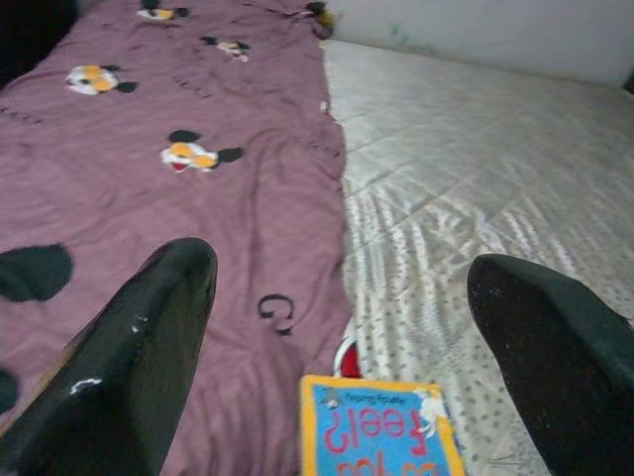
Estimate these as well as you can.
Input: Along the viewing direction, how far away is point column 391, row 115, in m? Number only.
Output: 0.943
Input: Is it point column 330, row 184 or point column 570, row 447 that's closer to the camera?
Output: point column 570, row 447
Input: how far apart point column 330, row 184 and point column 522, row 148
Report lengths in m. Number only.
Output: 0.548
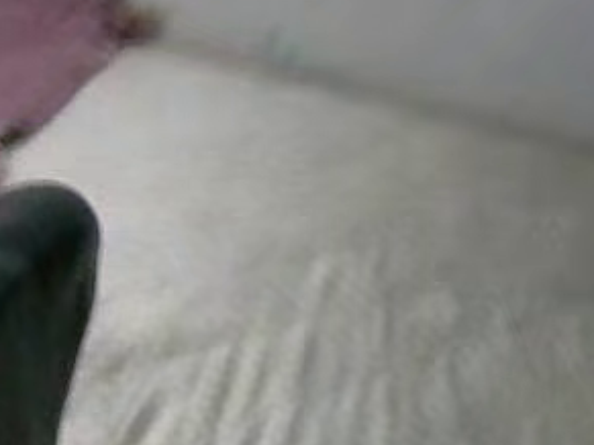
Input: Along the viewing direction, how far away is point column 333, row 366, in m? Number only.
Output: 0.750
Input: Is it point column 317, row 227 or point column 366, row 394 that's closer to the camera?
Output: point column 366, row 394
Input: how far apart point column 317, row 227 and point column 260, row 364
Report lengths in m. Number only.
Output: 0.278
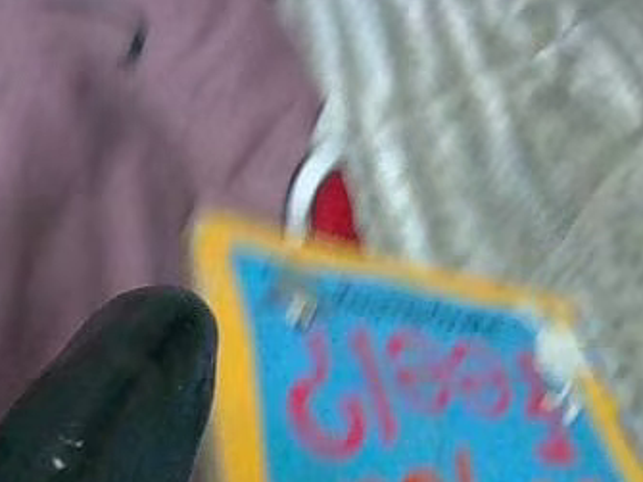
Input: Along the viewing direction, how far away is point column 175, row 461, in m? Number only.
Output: 0.087
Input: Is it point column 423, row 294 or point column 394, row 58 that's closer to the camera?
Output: point column 423, row 294
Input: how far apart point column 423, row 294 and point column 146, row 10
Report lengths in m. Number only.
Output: 0.140
